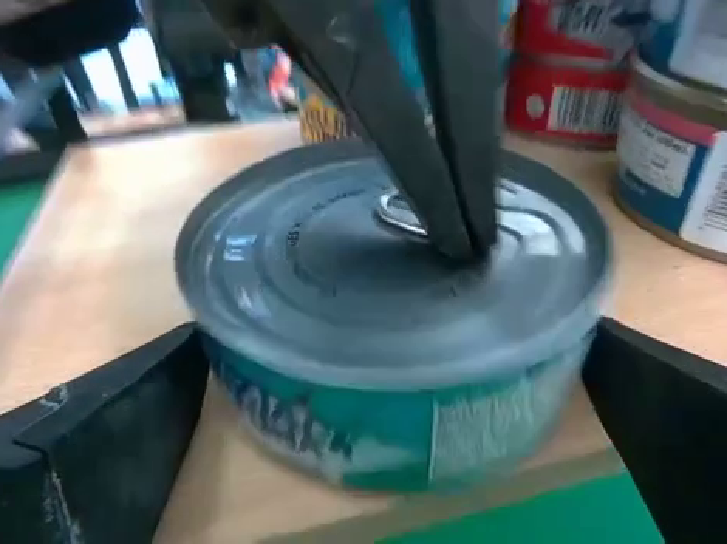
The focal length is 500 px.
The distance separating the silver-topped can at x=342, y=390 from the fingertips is 4cm.
